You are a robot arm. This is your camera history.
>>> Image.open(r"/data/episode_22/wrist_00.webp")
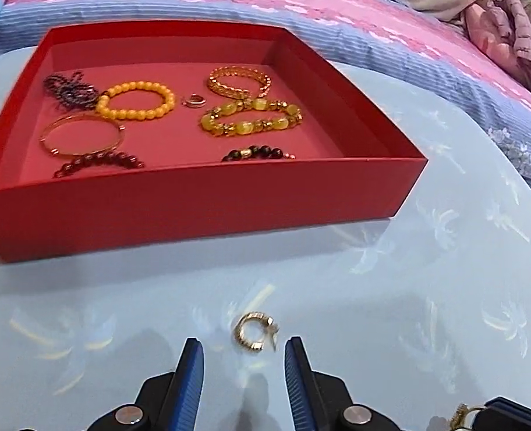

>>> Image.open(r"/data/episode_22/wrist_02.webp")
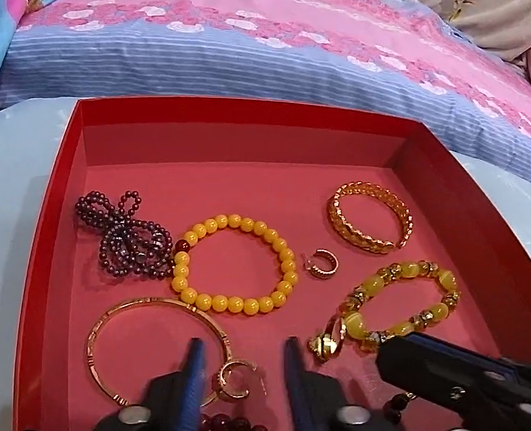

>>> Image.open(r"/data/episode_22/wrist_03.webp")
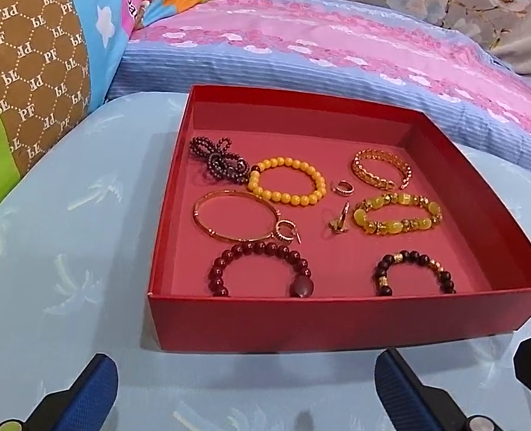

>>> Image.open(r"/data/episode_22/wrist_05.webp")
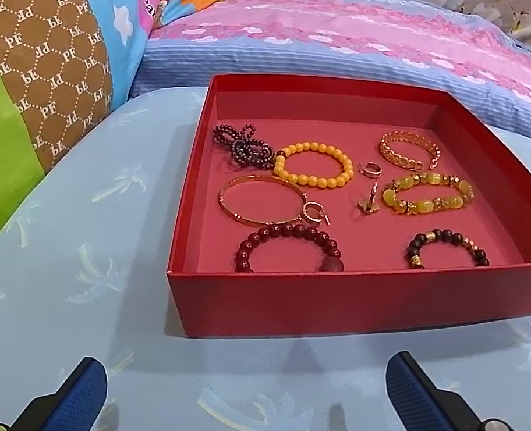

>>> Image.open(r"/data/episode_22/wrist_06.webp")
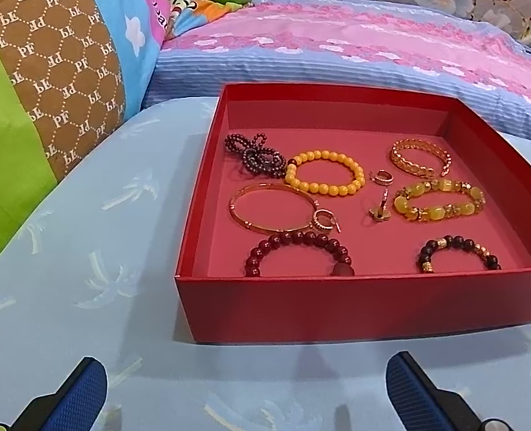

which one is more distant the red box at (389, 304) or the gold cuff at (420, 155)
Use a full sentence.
Seen from the camera, of the red box at (389, 304) and the gold cuff at (420, 155) the further one is the gold cuff.
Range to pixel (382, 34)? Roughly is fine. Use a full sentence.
Pixel (382, 34) appears at a camera distance of 25 inches.
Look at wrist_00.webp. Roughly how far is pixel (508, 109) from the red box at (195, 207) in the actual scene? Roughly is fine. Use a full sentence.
Pixel (508, 109) and the red box at (195, 207) sit about 25 inches from each other.
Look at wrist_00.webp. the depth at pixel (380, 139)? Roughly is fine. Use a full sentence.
Measured from the camera, pixel (380, 139) is 9 inches away.
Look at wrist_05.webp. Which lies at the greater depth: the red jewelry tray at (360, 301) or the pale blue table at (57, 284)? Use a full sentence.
Seen from the camera, of the red jewelry tray at (360, 301) and the pale blue table at (57, 284) the further one is the pale blue table.
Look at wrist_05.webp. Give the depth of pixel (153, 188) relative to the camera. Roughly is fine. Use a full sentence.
The depth of pixel (153, 188) is 10 inches.
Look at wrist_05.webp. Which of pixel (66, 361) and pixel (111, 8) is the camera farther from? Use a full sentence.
Comparing pixel (111, 8) and pixel (66, 361), the more distant object is pixel (111, 8).
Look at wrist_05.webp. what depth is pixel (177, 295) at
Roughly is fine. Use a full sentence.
The depth of pixel (177, 295) is 6 inches.
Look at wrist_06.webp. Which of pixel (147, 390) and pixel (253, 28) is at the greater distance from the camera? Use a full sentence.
Seen from the camera, of pixel (147, 390) and pixel (253, 28) the further one is pixel (253, 28).
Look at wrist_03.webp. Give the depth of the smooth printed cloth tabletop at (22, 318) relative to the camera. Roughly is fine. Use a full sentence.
Relative to the camera, the smooth printed cloth tabletop at (22, 318) sits at a depth of 7 inches.
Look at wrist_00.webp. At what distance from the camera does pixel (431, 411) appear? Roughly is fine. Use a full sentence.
From the lens, pixel (431, 411) is about 6 inches away.
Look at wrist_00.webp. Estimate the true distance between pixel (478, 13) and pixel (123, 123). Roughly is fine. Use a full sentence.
The segment joining pixel (478, 13) and pixel (123, 123) has a length of 52 inches.
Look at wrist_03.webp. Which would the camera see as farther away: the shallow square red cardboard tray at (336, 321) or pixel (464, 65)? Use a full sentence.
Checking the shallow square red cardboard tray at (336, 321) against pixel (464, 65), the farther from the camera turns out to be pixel (464, 65).
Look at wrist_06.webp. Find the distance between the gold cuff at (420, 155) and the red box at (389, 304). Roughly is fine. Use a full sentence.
The 3D distance between the gold cuff at (420, 155) and the red box at (389, 304) comes to 9 inches.
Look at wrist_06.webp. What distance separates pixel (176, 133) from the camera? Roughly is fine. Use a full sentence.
The camera sees pixel (176, 133) at a depth of 14 inches.
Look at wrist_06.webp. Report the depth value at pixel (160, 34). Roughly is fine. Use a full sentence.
The depth of pixel (160, 34) is 19 inches.
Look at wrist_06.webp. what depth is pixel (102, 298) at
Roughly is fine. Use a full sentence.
The depth of pixel (102, 298) is 7 inches.
